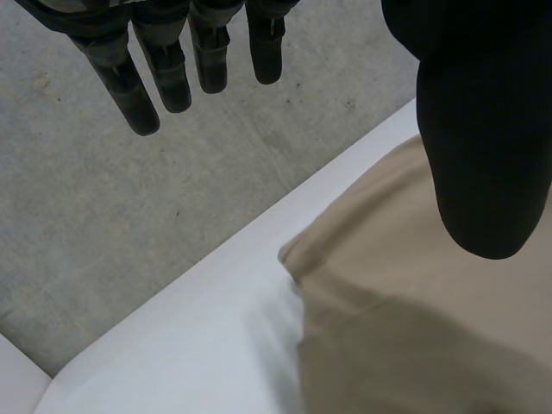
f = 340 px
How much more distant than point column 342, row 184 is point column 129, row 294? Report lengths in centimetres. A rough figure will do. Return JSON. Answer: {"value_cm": 9}
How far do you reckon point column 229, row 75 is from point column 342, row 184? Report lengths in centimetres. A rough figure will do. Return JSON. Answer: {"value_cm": 30}
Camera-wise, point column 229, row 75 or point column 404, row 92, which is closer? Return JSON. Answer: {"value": "point column 229, row 75"}
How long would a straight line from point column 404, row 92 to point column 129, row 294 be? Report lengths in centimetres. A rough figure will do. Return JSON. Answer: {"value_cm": 72}
